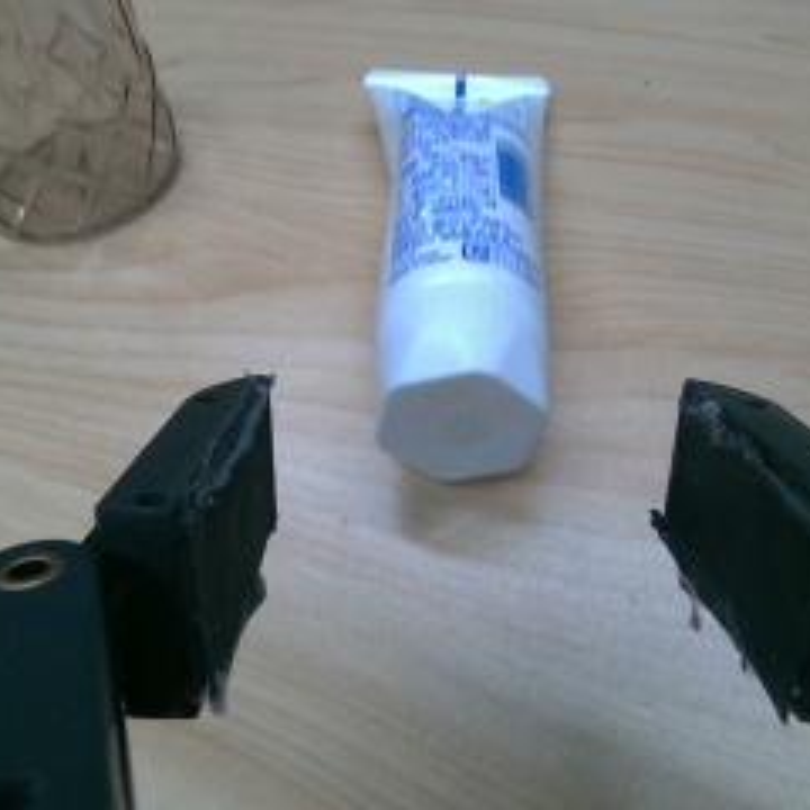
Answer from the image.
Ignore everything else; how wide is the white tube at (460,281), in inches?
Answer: Best guess: 1.4 inches.
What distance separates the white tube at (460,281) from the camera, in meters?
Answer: Its depth is about 0.153 meters.
